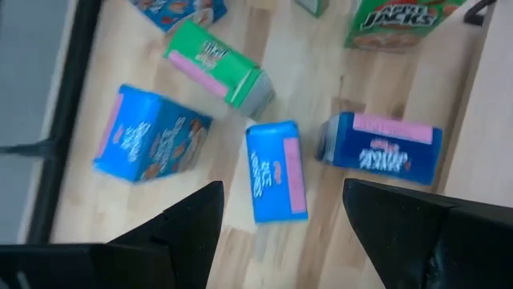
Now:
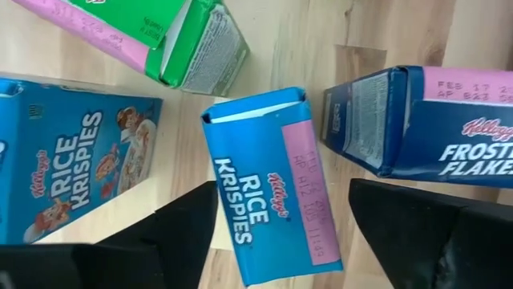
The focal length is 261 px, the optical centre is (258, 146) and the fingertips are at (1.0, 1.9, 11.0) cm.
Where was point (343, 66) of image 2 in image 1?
[336, 110]
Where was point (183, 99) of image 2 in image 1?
[225, 118]
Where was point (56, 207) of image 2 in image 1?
[155, 165]
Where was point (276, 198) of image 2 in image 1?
[276, 174]
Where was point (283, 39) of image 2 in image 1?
[297, 90]
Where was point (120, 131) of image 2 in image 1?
[189, 131]
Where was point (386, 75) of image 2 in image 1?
[339, 115]
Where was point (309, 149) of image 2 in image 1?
[296, 152]
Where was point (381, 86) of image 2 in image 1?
[337, 120]
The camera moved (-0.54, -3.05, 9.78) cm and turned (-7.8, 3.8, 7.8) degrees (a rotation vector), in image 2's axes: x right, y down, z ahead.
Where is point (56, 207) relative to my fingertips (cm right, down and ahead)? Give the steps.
Match in image 1: (155, 165)
Lens distortion: small
Without the rotation = (155, 165) rotated by (7.8, -3.8, -7.8) degrees = (136, 145)
Parallax in x = 136 - 56 = 80 px
Pixels from centre = 136 - 258 = -122 px
Depth = (focal length × move right - pixels from centre × move ahead) / parallax = (261 × (-0.54) - (-122) × 9.78) / 80 = (-140.94 - (-1193.16)) / 80 = 1052.22 / 80 = 13.2 cm
Right of the camera ≈ -10.4 cm
Down from the camera ≈ 3.1 cm
Offset = (right, down, depth) - fingertips = (-10.4, 3.1, 13.2) - (1.0, 1.9, 11.0) = (-11.4, 1.2, 2.2) cm
Between the fingers? no
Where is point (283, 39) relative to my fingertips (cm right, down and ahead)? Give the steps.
Match in image 1: (297, 90)
Lens distortion: small
Without the rotation = (297, 90) rotated by (7.8, -3.8, -7.8) degrees = (270, 48)
Parallax in x = 270 - 283 = -13 px
Pixels from centre = 270 - 258 = 12 px
Depth = (focal length × move right - pixels from centre × move ahead) / parallax = (261 × (-0.54) - 12 × 9.78) / (-13) = (-140.94 - 117.36) / (-13) = -258.3 / (-13) = 19.9 cm
Right of the camera = (x - centre x) × depth / focal length = (283 - 258) × 19.9 / 261 = 1.9 cm
Down from the camera = (y - centre y) × depth / focal length = (39 - 146) × 19.9 / 261 = -8.2 cm
Offset = (right, down, depth) - fingertips = (1.9, -8.2, 19.9) - (1.0, 1.9, 11.0) = (0.9, -10.1, 8.9) cm
Between the fingers? no
